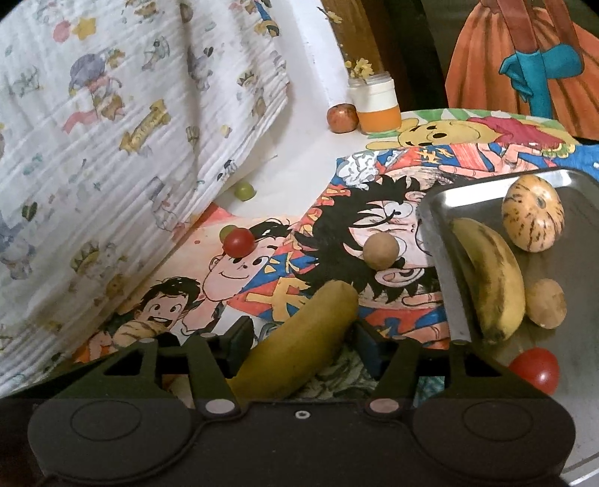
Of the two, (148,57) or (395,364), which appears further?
(148,57)

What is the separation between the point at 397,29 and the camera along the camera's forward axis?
0.501 meters

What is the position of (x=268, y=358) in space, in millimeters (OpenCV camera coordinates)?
(-16, 46, 123)

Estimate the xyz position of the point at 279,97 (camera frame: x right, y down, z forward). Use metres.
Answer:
(-0.038, -0.258, 0.396)

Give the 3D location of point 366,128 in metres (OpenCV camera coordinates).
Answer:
(0.115, -0.232, 0.453)

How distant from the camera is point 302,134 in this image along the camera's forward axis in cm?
48.9

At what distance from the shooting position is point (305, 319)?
135 mm

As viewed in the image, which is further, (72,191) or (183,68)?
(183,68)

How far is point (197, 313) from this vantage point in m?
0.233

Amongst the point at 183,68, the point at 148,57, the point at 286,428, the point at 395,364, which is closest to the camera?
the point at 286,428

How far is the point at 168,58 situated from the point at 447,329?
36.5 cm

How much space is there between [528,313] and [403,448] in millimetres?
135

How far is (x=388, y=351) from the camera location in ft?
0.321

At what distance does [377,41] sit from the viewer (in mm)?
417

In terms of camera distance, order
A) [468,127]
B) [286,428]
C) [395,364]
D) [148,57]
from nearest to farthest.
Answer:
[286,428], [395,364], [148,57], [468,127]

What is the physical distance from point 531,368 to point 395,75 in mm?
630

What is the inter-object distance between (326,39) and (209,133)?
0.363 metres

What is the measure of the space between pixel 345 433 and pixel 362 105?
1.602 ft

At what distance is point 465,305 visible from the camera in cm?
14.2

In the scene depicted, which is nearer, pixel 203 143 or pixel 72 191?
pixel 72 191

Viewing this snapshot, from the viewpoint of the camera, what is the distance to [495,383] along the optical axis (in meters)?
0.054

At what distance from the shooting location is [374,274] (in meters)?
0.203

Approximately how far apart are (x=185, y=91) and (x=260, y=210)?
17.8cm
